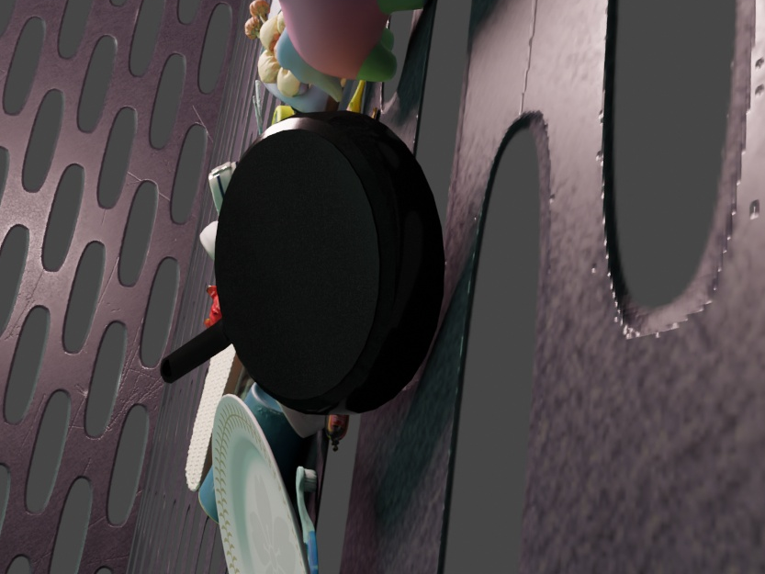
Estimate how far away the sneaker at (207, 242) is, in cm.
70.4
